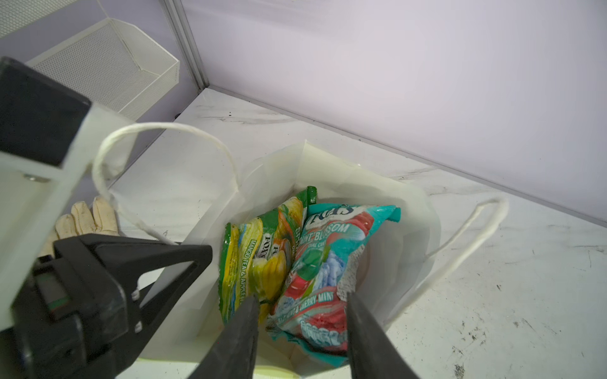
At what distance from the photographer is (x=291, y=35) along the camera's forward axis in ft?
1.545

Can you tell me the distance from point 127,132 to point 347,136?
1.758 ft

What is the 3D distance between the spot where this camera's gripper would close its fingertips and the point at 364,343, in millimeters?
34

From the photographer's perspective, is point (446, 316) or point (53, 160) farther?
point (446, 316)

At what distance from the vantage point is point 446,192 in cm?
50.2

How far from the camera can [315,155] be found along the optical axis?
0.232 metres

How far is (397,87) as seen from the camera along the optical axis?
1.501ft

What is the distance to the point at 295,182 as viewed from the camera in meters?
0.265

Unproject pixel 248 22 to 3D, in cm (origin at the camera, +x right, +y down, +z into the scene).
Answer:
(-11.7, -34.9, 48.9)

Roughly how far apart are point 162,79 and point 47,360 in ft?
1.427

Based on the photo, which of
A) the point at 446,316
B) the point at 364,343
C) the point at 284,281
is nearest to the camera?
the point at 364,343

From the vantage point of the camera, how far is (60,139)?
0.089 meters

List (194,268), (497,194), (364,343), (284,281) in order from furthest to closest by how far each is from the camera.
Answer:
(497,194), (284,281), (194,268), (364,343)

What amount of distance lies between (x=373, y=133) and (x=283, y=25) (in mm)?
324

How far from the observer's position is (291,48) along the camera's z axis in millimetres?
493

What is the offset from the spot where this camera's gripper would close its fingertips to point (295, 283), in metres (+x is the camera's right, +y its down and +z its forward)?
(-0.005, 0.035, 0.102)

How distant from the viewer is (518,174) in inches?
19.51

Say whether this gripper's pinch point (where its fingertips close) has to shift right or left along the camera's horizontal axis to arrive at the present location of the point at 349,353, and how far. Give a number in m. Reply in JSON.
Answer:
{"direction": "right", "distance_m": 0.020}

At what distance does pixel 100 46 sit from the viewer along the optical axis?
0.398 meters

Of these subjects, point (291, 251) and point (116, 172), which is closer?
point (116, 172)

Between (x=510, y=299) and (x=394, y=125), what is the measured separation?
39.7 centimetres

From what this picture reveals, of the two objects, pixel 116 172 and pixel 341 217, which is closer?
pixel 116 172

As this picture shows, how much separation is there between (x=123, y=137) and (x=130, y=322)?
9.8 cm

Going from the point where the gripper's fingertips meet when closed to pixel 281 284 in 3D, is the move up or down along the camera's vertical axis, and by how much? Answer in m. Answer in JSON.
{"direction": "down", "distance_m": 0.052}

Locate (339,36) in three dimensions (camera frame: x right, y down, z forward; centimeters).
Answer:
(8.0, -28.2, 43.3)

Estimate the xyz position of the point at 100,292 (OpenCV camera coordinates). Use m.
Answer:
(-0.088, 0.044, 0.093)

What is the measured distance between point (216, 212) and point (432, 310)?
41.4 cm
